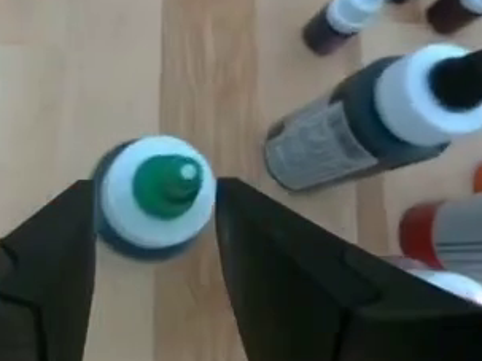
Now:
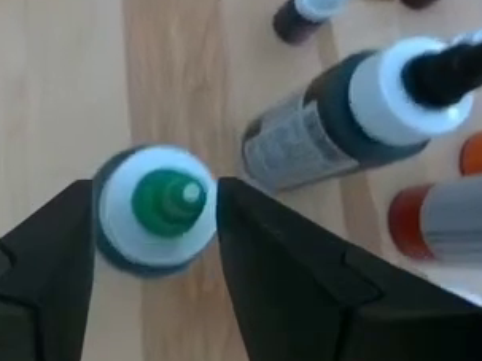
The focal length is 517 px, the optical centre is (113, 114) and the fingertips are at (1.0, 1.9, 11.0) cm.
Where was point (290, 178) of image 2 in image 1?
[308, 177]
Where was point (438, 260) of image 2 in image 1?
[445, 269]
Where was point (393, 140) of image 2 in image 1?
[415, 139]
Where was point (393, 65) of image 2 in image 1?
[419, 68]
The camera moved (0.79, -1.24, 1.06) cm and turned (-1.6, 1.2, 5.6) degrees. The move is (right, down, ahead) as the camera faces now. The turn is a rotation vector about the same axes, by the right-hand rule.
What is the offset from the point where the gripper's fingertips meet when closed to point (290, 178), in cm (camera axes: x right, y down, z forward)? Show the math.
In image 1: (308, 177)
Lens distortion: small
Corrected for the turn = (308, 177) rotated by (1.6, -1.2, -5.6) degrees = (300, 143)
Disparity in y = 143 - 178 = -35 px
Pixels from centre = 143 - 114 = 29 px
Depth = (focal length * move down - pixels from centre * move ahead) / disparity = (517 * (-1.24) - 29 * 1.06) / (-35) = (-641.08 - 30.74) / (-35) = -671.82 / (-35) = 19.2 cm
Right of the camera = (x - centre x) * depth / focal length = (290 - 113) * 19.2 / 517 = 6.6 cm
Down from the camera = (y - centre y) * depth / focal length = (178 - 114) * 19.2 / 517 = 2.4 cm
Offset = (right, down, depth) - fingertips = (6.6, 2.4, 19.2) - (1.0, 1.9, 11.0) = (5.6, 0.5, 8.2) cm
Between the fingers? no
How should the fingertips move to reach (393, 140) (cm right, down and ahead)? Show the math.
In image 1: (415, 139)
Lens distortion: small
Corrected for the turn = (415, 139) rotated by (1.6, -1.2, -5.6) degrees = (401, 96)
Disparity in y = 96 - 140 = -44 px
Pixels from centre = 96 - 114 = -18 px
Depth = (focal length * move down - pixels from centre * move ahead) / disparity = (517 * (-1.24) - (-18) * 1.06) / (-44) = (-641.08 - (-19.08)) / (-44) = -622 / (-44) = 14.1 cm
Right of the camera = (x - centre x) * depth / focal length = (393 - 113) * 14.1 / 517 = 7.6 cm
Down from the camera = (y - centre y) * depth / focal length = (140 - 114) * 14.1 / 517 = 0.7 cm
Offset = (right, down, depth) - fingertips = (7.6, 0.7, 14.1) - (1.0, 1.9, 11.0) = (6.6, -1.2, 3.1) cm
Between the fingers? no
